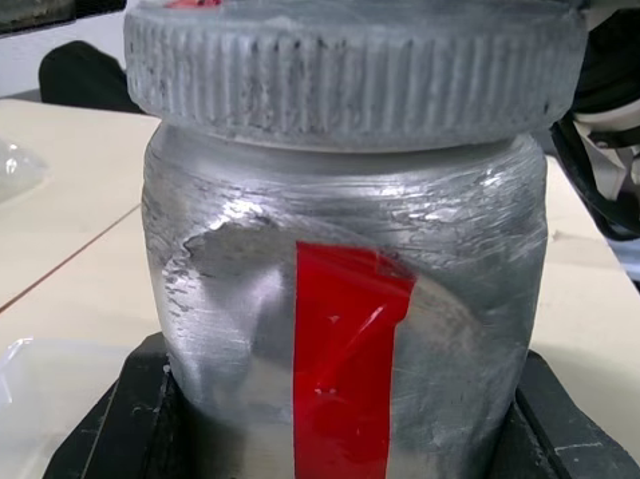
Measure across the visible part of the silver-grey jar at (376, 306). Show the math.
Actual size ≈ 4.6 cm
Endpoints: (157, 306), (534, 306)
Size in pixels = 534 − 157 = 377 px
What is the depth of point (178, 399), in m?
0.07
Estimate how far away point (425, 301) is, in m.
0.06
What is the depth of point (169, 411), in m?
0.07
